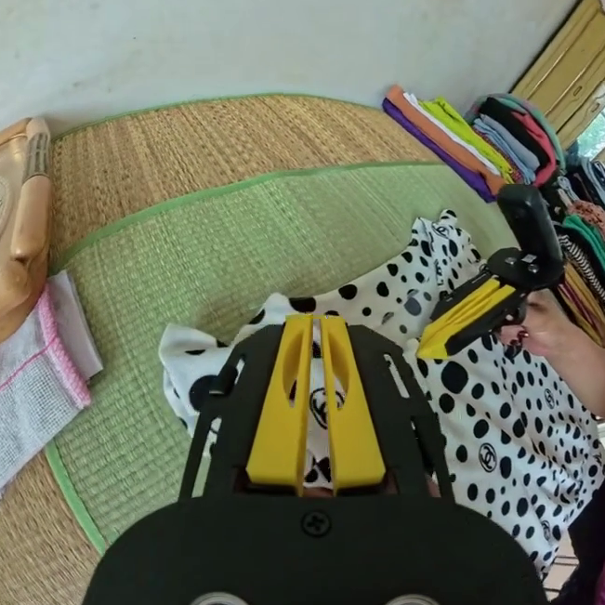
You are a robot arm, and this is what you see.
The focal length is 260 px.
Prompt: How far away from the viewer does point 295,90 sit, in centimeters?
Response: 52.4 centimeters

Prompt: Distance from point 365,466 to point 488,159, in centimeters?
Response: 84.9 centimeters

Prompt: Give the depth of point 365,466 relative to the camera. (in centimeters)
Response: 5.9 centimeters

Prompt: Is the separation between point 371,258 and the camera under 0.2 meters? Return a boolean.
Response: false

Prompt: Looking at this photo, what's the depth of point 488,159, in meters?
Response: 0.565 meters

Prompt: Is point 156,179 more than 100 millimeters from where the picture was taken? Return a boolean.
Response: true

